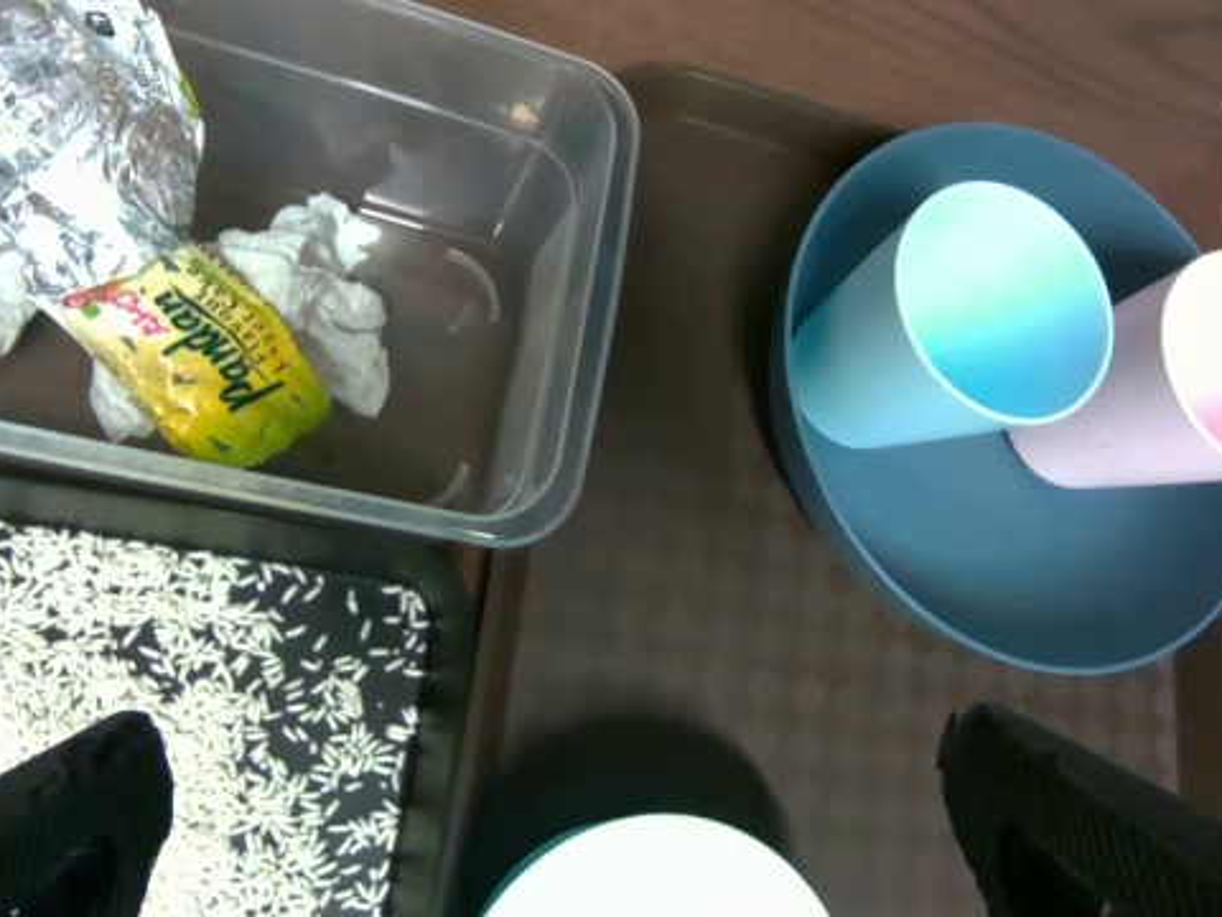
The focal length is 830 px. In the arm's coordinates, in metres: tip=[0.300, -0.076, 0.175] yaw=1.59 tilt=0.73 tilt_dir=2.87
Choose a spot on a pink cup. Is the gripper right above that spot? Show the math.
Pink cup: at (1220, 406)
Spot straight below the gripper: (406, 690)
Error right in the image ≈ 0.276 m
Error up in the image ≈ 0.099 m
Image right, in the arm's axes = (cos(yaw), sin(yaw)) = (cos(1.59), sin(1.59)) = (-0.019, 1.000)
Image up, in the arm's axes = (-sin(yaw), cos(yaw)) = (-1.000, -0.019)
Move = error right · image right + error up · image up = 0.276 · (-0.019, 1.000) + 0.099 · (-1.000, -0.019) = (-0.104, 0.274) m
Target = tip + move = (0.300, -0.076) + (-0.104, 0.274) = (0.196, 0.198) m
Length of the move = √((-0.104)² + 0.274²) = 0.293 m
Lined up (within 0.02 m)? 0.293 ≥ 0.02, so no
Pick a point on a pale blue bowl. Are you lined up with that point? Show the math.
Pale blue bowl: at (1073, 582)
Spot straight below the gripper: (406, 690)
Error right in the image ≈ 0.252 m
Error up in the image ≈ 0.040 m
Image right, in the arm's axes = (cos(yaw), sin(yaw)) = (cos(1.59), sin(1.59)) = (-0.019, 1.000)
Image up, in the arm's axes = (-sin(yaw), cos(yaw)) = (-1.000, -0.019)
Move = error right · image right + error up · image up = 0.252 · (-0.019, 1.000) + 0.040 · (-1.000, -0.019) = (-0.045, 0.251) m
Target = tip + move = (0.300, -0.076) + (-0.045, 0.251) = (0.255, 0.175) m
Length of the move = √((-0.045)² + 0.251²) = 0.255 m
Lined up (within 0.02 m)? 0.255 ≥ 0.02, so no
